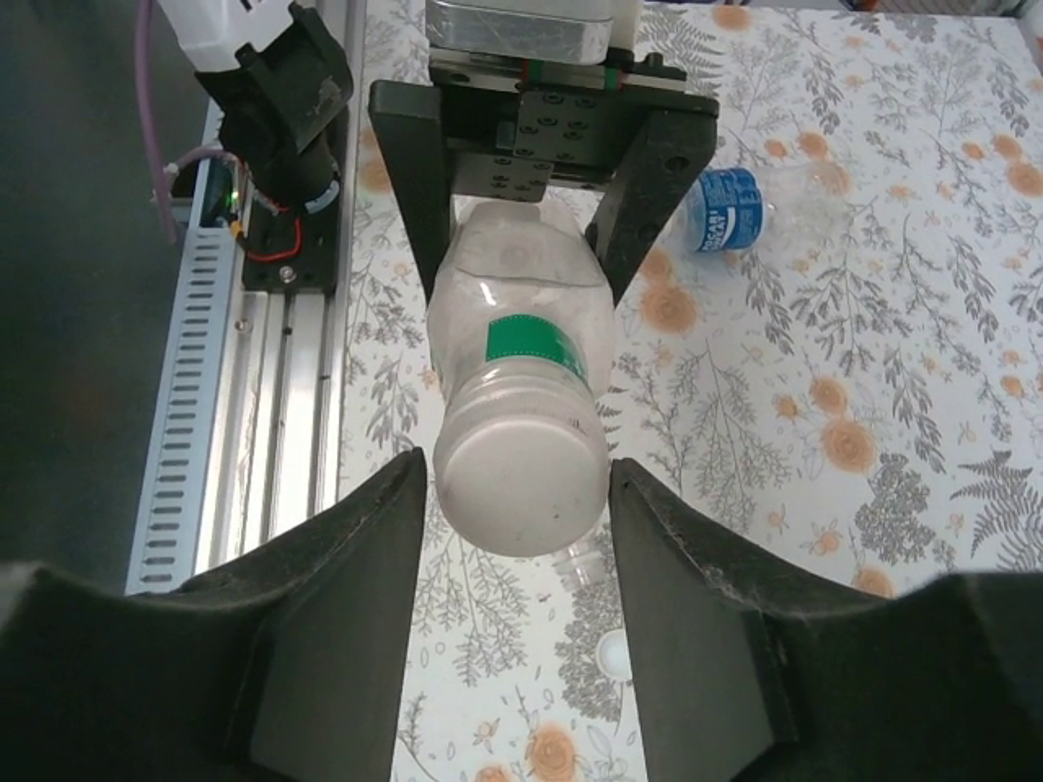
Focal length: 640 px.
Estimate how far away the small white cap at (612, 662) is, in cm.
39.5
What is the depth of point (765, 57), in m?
0.647
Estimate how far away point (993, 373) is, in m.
0.524
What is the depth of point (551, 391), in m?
0.148
